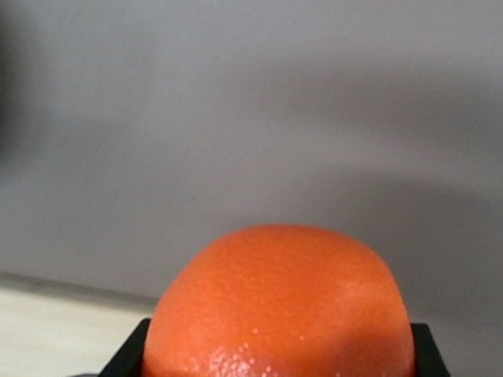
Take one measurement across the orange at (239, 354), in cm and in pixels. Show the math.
Actual size ≈ 6.7 cm
Edges: (144, 354), (413, 354)
Apparent size = 413 - 144 = 269 px
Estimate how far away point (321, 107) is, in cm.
28.8
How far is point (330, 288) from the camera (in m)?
0.130
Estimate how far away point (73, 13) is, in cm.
27.8
